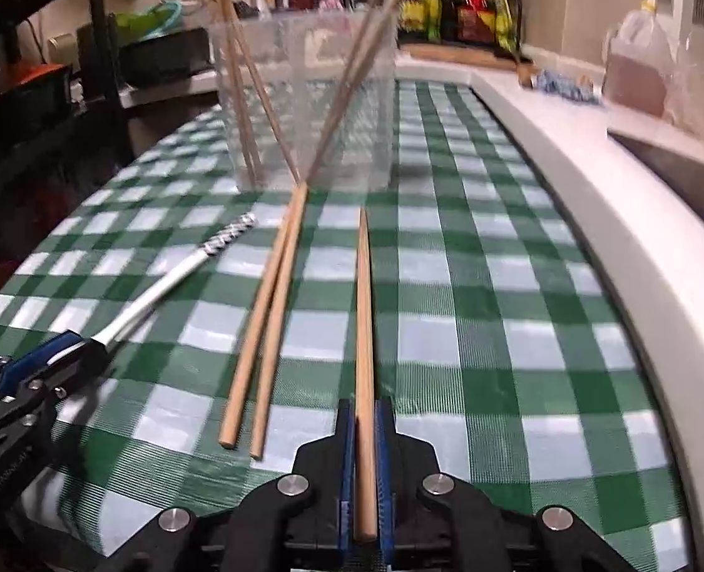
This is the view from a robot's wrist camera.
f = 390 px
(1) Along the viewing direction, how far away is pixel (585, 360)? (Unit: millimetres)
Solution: It's 176mm away.
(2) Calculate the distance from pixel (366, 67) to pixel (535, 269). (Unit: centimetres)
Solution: My estimate is 19.4cm.
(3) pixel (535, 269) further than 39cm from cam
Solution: No
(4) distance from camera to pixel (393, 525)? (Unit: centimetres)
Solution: Estimated at 6.8cm.
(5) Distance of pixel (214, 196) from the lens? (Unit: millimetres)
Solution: Close to 329mm.
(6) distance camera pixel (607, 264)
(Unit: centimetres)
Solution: Around 20.4cm.
